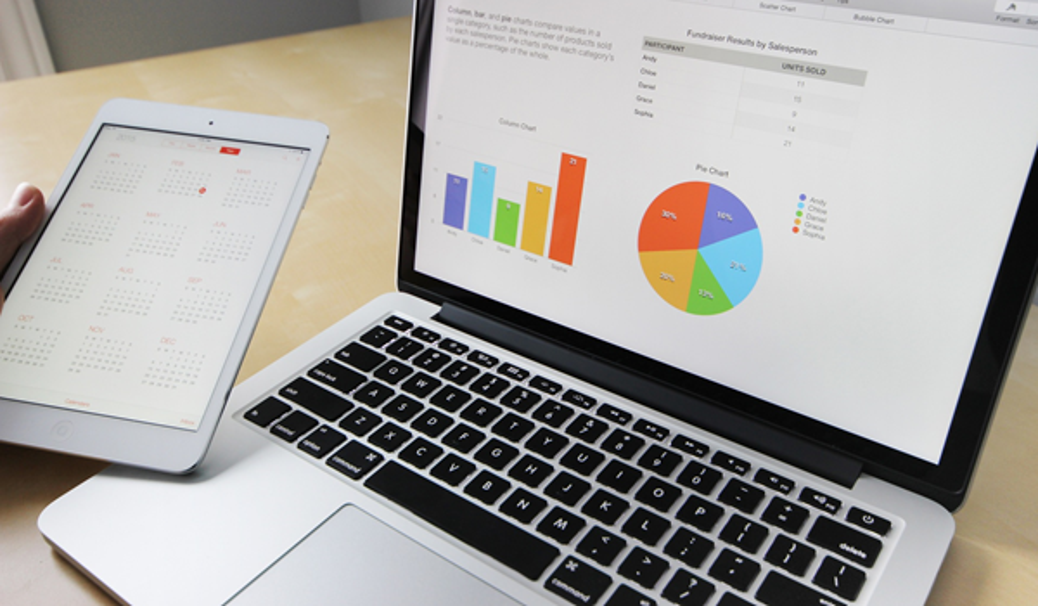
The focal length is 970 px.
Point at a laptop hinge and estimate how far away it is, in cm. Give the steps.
Location: (661, 397)
Edges: (440, 310), (858, 473)
Size in pixels = √((858 − 440)² + (473 − 310)²) = 449 px
True size ≈ 21.8 cm
Distance = focal length × true size ÷ size in pixels = 970 × 21.8 ÷ 449 = 47.1 cm
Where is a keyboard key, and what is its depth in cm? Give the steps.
Location: (464, 520)
Edges: (374, 473), (549, 565)
Size in pixels = √((549 − 374)² + (565 − 473)²) = 198 px
True size ≈ 8.4 cm
Distance = focal length × true size ÷ size in pixels = 970 × 8.4 ÷ 198 = 41.2 cm
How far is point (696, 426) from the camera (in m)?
0.465
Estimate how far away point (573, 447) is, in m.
0.449
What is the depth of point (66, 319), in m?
0.471
